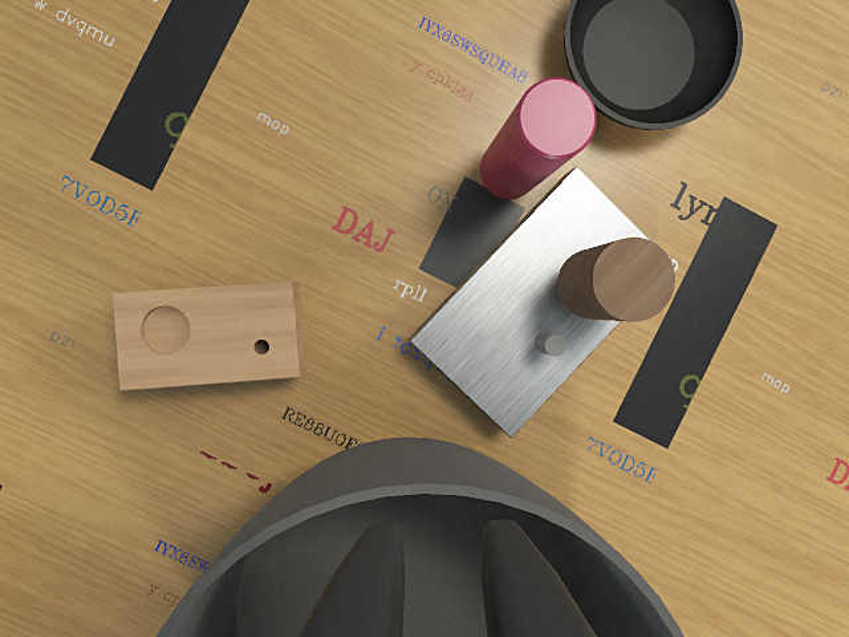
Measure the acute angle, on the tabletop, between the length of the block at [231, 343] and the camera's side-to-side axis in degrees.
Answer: 4
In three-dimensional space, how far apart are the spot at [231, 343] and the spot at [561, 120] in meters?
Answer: 0.17
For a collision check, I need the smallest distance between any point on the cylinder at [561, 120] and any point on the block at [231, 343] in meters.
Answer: 0.10
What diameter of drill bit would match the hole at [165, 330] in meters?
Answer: 0.02
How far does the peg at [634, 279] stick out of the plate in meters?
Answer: 0.05
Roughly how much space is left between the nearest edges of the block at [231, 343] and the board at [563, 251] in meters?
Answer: 0.05
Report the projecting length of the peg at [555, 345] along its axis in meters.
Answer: 0.02
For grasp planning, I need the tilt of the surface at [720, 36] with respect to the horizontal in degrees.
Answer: 57
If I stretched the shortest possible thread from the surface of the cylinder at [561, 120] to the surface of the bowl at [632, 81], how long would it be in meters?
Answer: 0.03
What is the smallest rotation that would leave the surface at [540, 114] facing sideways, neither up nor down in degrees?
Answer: 90
